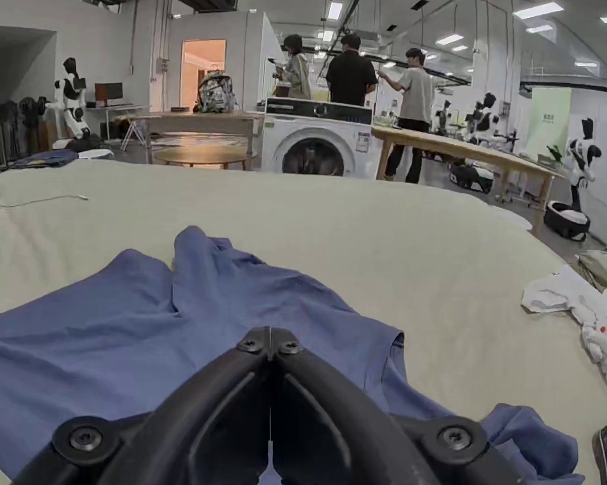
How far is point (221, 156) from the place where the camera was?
164.7 centimetres

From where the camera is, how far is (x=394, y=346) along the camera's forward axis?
11.31 inches

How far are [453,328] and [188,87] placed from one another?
7088 millimetres

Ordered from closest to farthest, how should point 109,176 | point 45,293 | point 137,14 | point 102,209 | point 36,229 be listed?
point 45,293 < point 36,229 < point 102,209 < point 109,176 < point 137,14

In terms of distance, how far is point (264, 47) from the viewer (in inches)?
207.73

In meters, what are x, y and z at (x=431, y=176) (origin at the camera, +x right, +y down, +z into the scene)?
(2.332, -1.115, 4.396)

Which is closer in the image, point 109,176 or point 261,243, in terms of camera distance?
point 261,243

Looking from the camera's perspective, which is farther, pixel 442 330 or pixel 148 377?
pixel 442 330

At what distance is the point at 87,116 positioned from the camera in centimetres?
368.6

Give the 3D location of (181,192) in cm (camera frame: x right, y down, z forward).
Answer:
(-32.0, -12.7, 64.0)

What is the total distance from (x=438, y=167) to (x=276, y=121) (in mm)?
4985

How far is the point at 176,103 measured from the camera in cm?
534.6

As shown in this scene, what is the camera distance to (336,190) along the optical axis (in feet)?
2.622

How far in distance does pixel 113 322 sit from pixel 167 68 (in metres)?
6.944

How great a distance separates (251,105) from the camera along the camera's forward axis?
5.553 meters

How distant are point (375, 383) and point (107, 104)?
6095 mm

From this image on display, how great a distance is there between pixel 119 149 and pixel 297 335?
16.487 feet

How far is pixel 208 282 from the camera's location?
0.346 metres

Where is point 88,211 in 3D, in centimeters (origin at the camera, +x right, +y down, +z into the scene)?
(-47.9, -5.9, 46.4)

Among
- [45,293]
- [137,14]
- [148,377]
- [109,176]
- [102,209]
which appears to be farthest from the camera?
[137,14]

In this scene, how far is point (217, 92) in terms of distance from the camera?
138.8 cm

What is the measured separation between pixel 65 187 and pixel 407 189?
3.678 feet

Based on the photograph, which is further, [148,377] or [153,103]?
[153,103]
